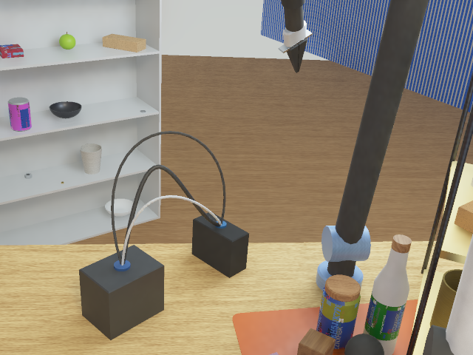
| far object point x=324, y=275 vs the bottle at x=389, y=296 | point x=324, y=275 |
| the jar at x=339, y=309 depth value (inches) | 38.6 |
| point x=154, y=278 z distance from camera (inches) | 40.9 |
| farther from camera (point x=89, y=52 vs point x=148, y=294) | point x=89, y=52 |
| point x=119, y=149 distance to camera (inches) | 102.1 |
